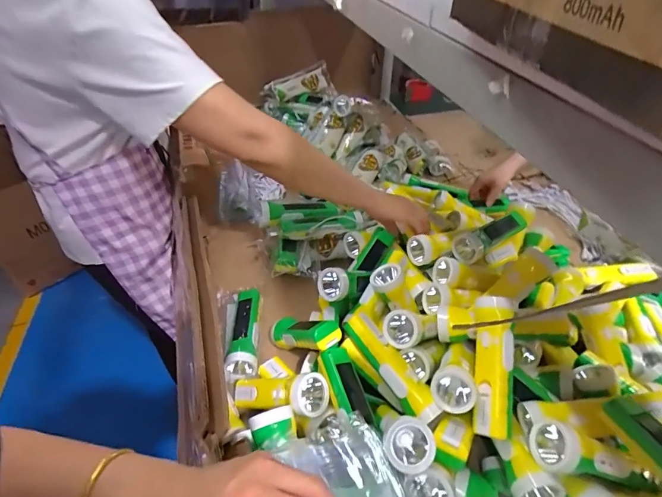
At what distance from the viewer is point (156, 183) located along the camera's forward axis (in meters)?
0.692

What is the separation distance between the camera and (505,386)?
45.0 centimetres

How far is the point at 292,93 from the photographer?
44.54 inches

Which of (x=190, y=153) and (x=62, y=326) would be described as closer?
(x=190, y=153)

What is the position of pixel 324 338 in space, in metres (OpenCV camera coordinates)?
(-0.009, 0.123, 0.514)

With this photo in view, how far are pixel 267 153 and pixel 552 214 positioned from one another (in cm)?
76.6

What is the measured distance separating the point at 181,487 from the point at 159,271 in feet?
1.742

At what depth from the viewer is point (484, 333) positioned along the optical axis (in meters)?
0.480

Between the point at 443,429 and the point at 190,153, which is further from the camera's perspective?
the point at 190,153

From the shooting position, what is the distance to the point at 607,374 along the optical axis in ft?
1.616

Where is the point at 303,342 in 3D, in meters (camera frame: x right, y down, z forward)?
(-0.041, 0.140, 0.557)

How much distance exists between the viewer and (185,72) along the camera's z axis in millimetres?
482

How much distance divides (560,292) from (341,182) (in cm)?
42.1

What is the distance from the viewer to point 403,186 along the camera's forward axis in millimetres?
938

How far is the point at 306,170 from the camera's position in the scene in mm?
566

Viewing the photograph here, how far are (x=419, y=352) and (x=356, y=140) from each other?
66.7 centimetres

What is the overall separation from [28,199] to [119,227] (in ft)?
3.333

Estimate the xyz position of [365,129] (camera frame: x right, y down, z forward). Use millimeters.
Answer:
(96, -328, 1032)

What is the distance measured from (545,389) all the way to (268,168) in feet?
1.636

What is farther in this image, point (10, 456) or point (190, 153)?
point (190, 153)

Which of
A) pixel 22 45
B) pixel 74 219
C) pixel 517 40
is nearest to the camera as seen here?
pixel 517 40

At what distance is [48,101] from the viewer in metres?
0.520

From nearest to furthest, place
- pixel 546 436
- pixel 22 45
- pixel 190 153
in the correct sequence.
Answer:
pixel 546 436 → pixel 22 45 → pixel 190 153
